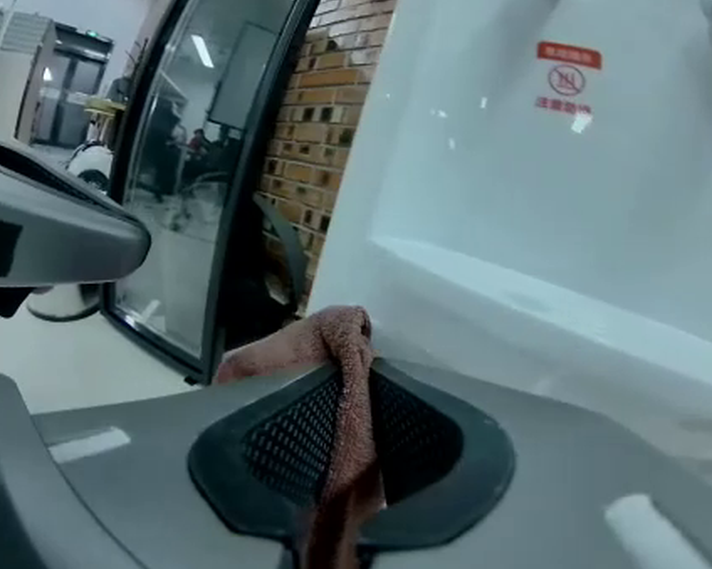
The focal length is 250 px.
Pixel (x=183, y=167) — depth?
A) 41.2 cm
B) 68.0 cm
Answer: A) 41.2 cm
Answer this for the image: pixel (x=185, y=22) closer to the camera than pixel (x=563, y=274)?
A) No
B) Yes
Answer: A) No
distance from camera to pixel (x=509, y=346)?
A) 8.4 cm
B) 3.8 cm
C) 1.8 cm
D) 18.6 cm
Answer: A) 8.4 cm
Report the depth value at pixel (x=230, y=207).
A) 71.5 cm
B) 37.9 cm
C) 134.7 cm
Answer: B) 37.9 cm
